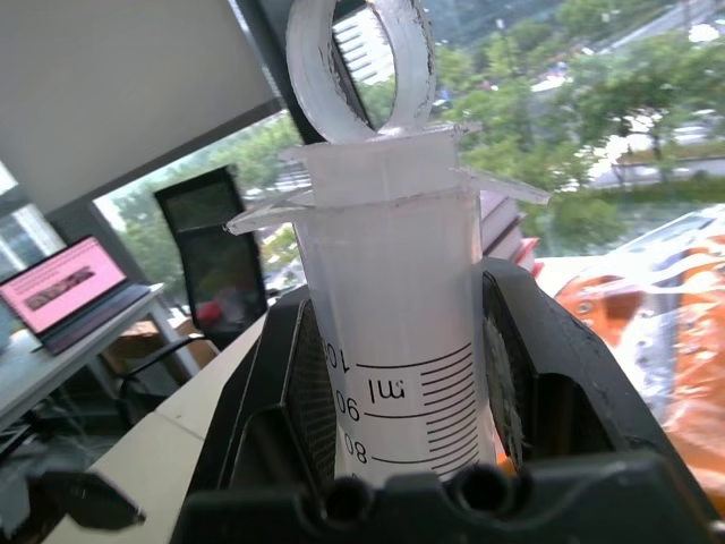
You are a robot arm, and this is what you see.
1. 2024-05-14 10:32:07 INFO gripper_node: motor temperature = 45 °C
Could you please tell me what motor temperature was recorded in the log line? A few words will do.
45 °C
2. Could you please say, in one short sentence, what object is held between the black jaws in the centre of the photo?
It is a large syringe with measurement markings.
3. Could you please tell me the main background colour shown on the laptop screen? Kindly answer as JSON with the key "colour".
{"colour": "pink"}
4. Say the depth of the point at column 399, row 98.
about 3.0 in
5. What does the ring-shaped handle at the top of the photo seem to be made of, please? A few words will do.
Translucent plastic
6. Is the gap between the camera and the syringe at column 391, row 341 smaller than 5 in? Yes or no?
yes
